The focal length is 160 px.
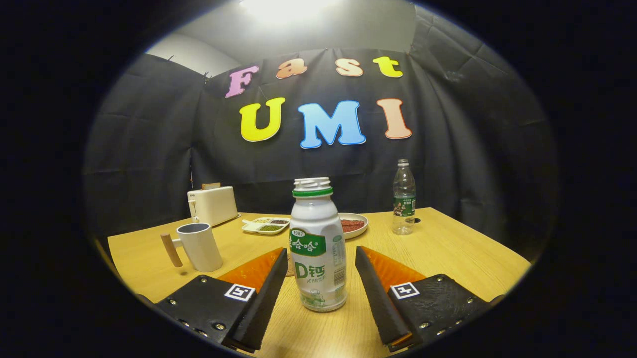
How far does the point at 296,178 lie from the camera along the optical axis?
3.084 ft

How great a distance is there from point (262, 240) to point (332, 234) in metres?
0.443

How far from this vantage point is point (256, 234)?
1.834 feet

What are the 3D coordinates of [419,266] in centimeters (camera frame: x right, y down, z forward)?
(19.6, 19.3, 22.9)

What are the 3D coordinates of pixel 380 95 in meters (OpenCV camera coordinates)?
(0.366, -0.579, 0.815)

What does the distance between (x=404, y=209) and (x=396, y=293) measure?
0.389m

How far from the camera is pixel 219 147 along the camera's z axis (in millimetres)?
1095

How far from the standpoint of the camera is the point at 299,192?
157 millimetres

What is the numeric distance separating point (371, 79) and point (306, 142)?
25.33 inches

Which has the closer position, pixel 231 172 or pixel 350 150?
pixel 350 150

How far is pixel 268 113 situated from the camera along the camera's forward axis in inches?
38.66

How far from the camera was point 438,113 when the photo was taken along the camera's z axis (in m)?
0.725

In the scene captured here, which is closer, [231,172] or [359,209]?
[359,209]

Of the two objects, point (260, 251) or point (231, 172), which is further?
point (231, 172)

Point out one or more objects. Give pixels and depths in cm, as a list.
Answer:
- wooden table (448, 259): 21.2 cm
- mug (200, 247): 24.7 cm
- white drink bottle (318, 247): 14.4 cm

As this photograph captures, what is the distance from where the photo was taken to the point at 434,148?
756 mm

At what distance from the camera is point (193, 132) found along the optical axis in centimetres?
118.3

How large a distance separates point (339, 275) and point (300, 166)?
2.682 feet
